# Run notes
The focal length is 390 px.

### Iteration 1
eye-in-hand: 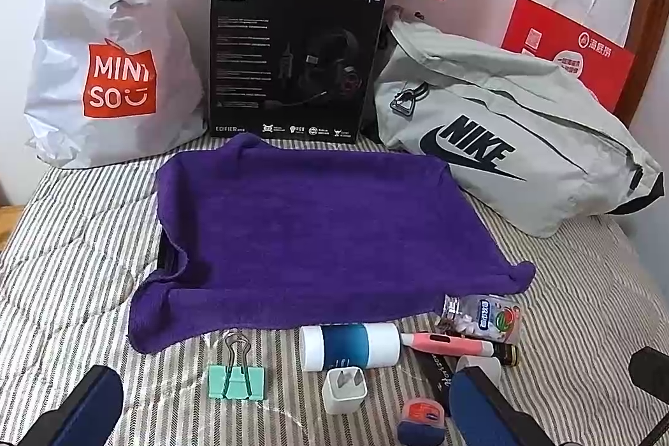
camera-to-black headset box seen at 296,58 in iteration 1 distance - 44.3 cm
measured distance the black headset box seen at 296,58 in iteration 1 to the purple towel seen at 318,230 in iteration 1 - 22.5 cm

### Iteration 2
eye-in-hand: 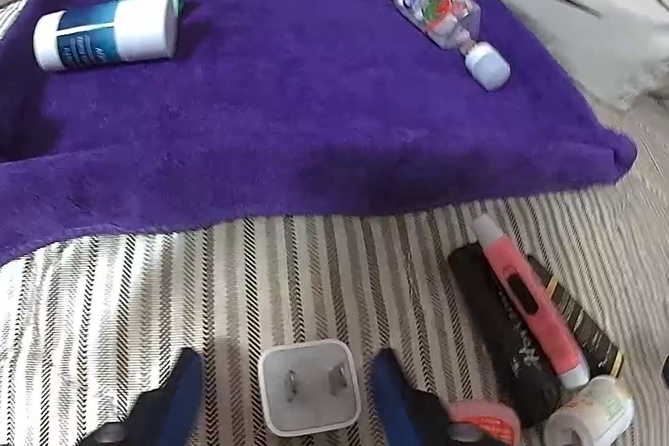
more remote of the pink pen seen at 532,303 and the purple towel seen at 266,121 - the purple towel

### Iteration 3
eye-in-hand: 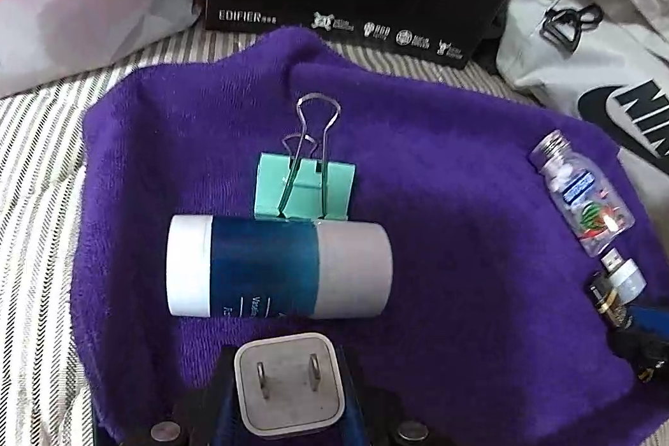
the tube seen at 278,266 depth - 12.3 cm

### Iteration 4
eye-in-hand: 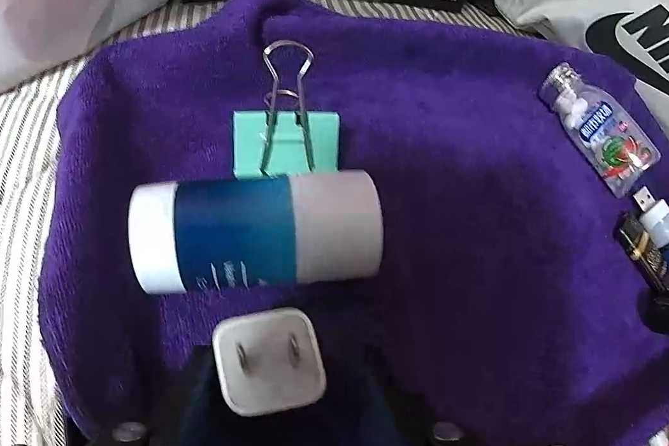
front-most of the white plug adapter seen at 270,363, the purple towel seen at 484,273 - the white plug adapter
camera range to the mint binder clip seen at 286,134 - 14.6 cm

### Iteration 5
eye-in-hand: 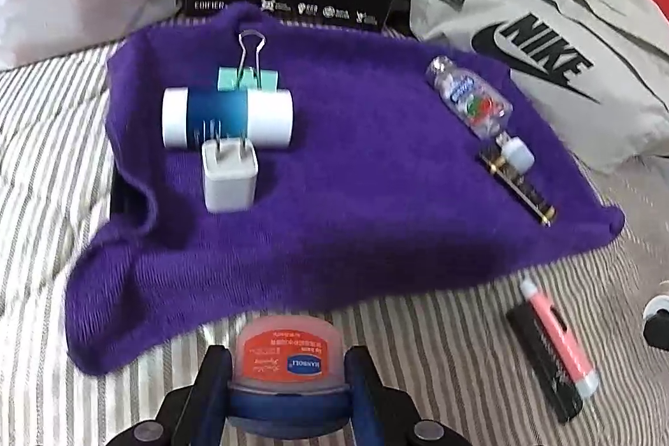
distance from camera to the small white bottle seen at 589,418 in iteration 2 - 10.1 cm
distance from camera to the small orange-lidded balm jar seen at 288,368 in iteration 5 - 10.6 cm
